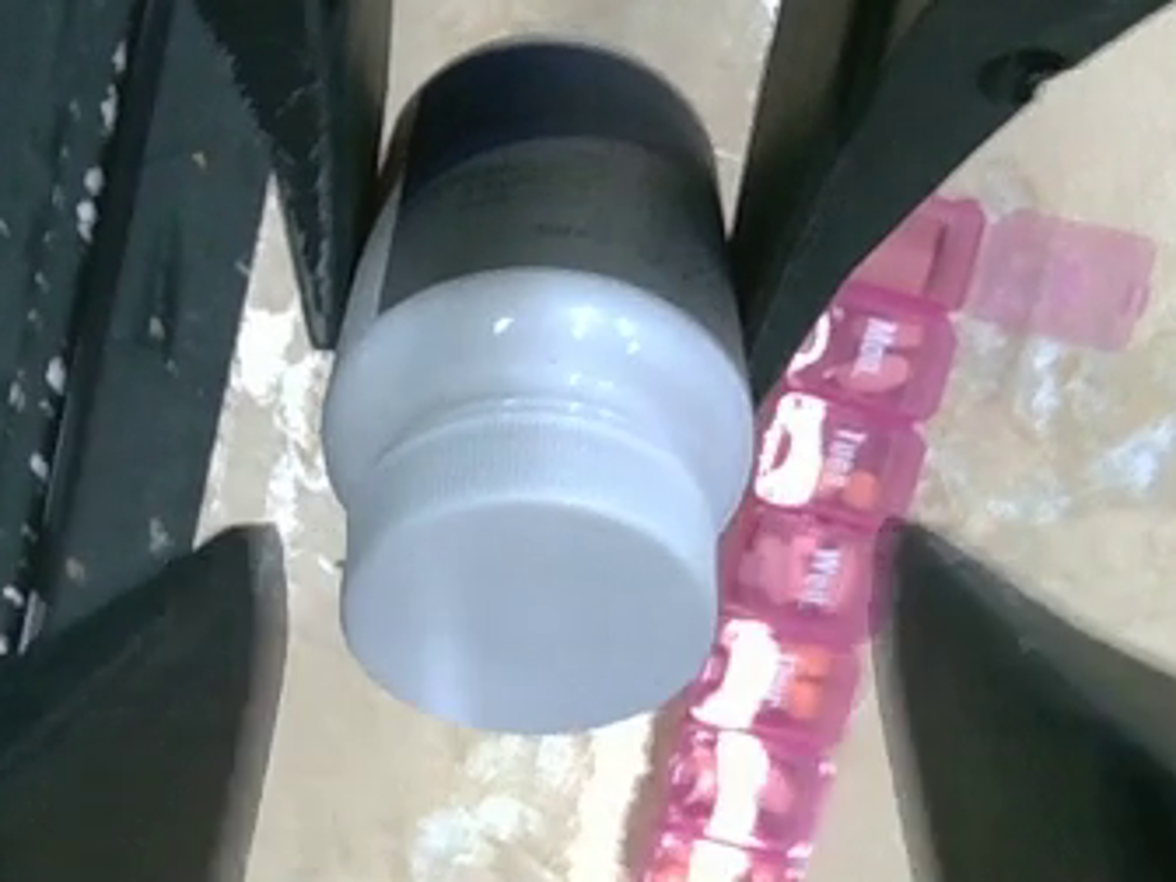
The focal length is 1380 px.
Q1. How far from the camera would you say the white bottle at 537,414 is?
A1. It's roughly 14.4 centimeters from the lens.

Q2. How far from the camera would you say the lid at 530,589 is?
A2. It's roughly 14.2 centimeters from the lens.

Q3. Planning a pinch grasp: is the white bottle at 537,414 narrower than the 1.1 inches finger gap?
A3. No

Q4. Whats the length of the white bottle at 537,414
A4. About 8.8 centimeters, I think.

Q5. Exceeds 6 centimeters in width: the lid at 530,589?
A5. No

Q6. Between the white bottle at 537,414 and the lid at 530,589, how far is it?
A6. Best guess: 1.8 centimeters.

